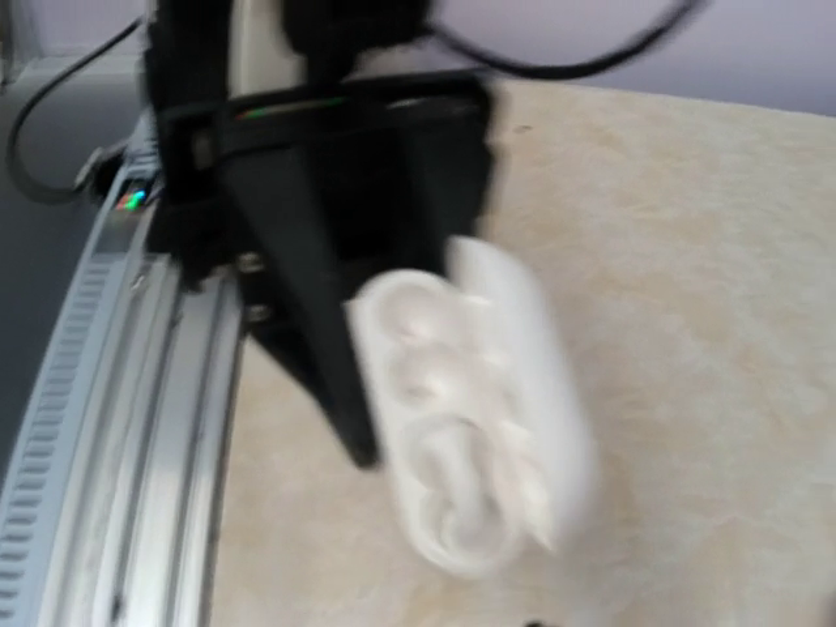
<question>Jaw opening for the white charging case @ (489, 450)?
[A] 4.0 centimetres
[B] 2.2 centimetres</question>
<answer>A</answer>
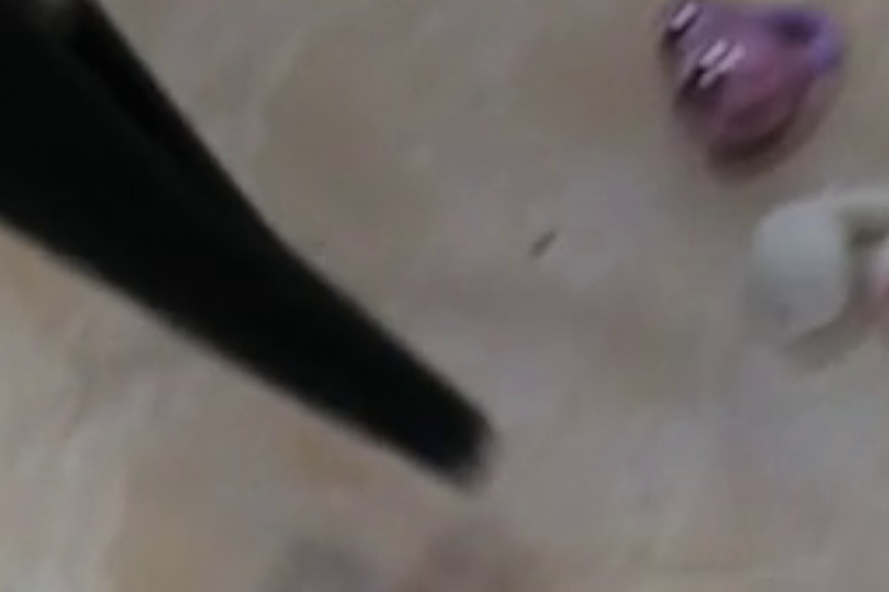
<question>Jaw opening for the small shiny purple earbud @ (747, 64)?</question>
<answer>2.3 centimetres</answer>
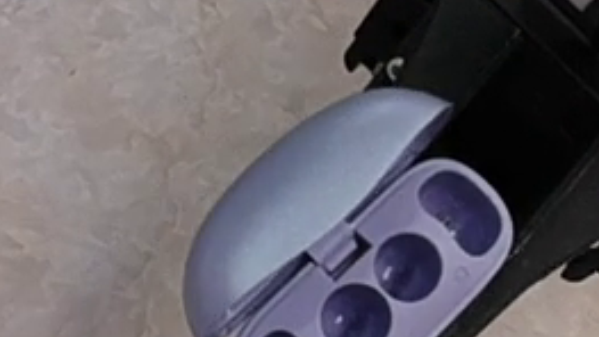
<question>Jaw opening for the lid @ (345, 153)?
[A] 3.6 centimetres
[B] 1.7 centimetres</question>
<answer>B</answer>
